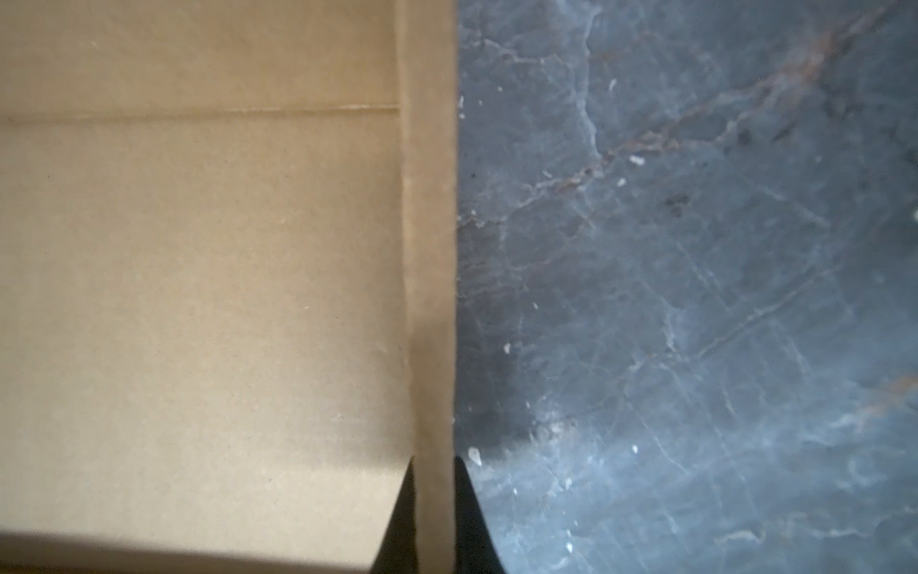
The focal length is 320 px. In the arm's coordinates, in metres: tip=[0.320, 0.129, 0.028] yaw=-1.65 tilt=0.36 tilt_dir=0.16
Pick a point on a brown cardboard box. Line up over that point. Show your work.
Brown cardboard box: at (227, 264)
Going straight down, the gripper lands at: (439, 438)
Error right in the image ≈ -0.069 m
Error up in the image ≈ 0.057 m
Image right, in the arm's axes = (cos(yaw), sin(yaw)) = (cos(-1.65), sin(-1.65)) = (-0.079, -0.997)
Image up, in the arm's axes = (-sin(yaw), cos(yaw)) = (0.997, -0.079)
Move = error right × image right + error up × image up = -0.069 × (-0.079, -0.997) + 0.057 × (0.997, -0.079) = (0.062, 0.064) m
New position = tip + move = (0.320, 0.129) + (0.062, 0.064) = (0.382, 0.193) m
Distance to move = √(0.062² + 0.064²) = 0.089 m
Lined up before the move (within 0.02 m)? 0.089 ≥ 0.02, so no
